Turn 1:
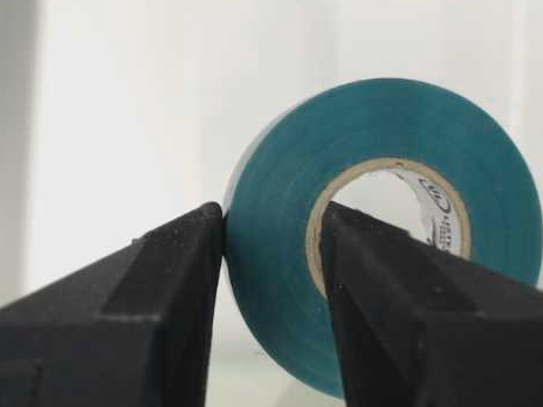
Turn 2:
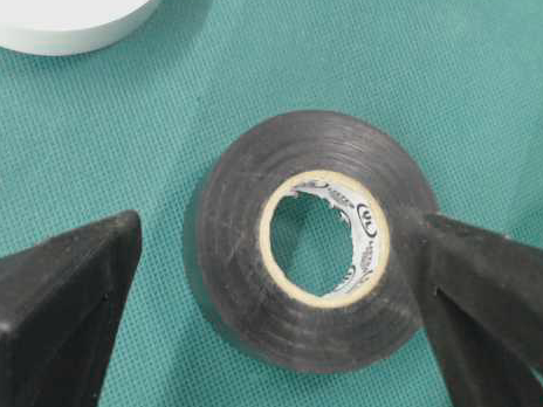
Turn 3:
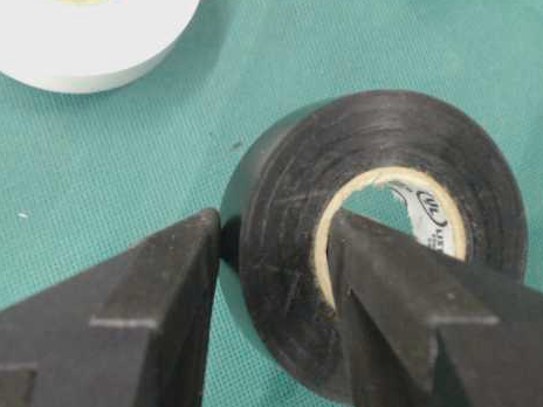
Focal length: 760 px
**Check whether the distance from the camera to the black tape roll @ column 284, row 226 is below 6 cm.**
no

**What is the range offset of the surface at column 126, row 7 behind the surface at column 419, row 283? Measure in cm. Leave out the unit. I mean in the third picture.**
11

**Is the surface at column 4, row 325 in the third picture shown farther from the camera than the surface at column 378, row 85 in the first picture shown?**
no

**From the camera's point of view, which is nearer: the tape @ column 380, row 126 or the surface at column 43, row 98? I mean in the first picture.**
tape @ column 380, row 126

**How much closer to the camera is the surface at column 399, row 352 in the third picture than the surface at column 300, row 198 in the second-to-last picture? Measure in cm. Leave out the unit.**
12

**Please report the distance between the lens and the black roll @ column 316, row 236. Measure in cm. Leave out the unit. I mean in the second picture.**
22

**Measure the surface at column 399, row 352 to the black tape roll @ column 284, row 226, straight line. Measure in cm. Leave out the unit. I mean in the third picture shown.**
5

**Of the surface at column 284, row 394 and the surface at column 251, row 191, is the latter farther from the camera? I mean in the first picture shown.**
no

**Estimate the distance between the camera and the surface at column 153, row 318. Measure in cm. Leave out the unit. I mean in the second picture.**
20

